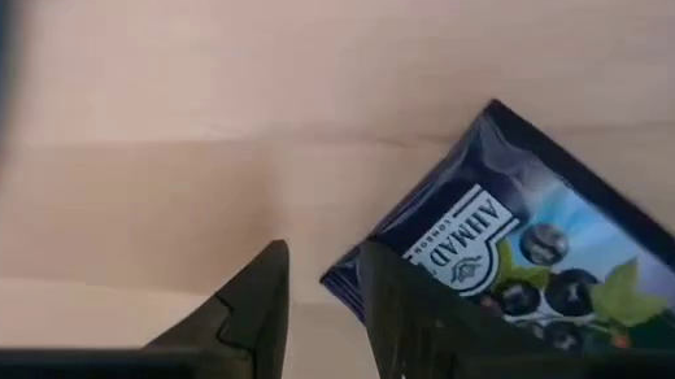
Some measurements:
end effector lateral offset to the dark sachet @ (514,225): 3.9 centimeters right
